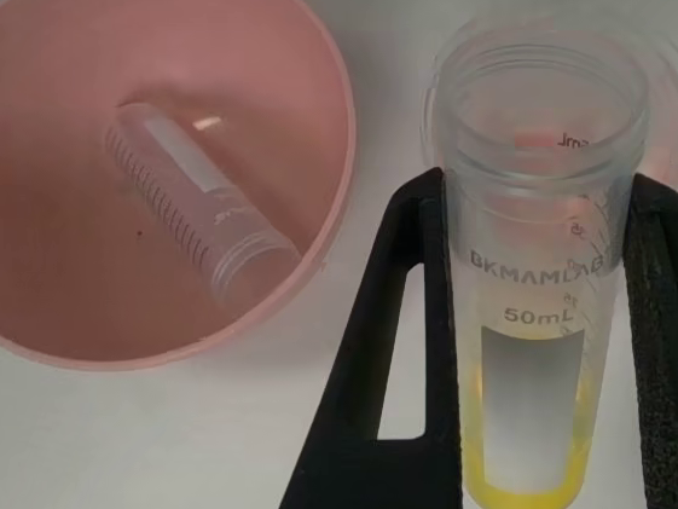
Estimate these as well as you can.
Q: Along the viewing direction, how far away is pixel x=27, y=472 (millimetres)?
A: Approximately 335 mm.
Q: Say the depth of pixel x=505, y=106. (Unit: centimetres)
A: Approximately 11.8 cm.
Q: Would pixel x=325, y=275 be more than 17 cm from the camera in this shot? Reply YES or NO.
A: YES.
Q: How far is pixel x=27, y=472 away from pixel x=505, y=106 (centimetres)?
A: Approximately 28.4 cm.
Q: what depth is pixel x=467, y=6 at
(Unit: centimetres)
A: Approximately 34.2 cm.
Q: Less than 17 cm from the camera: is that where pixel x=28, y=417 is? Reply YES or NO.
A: NO.
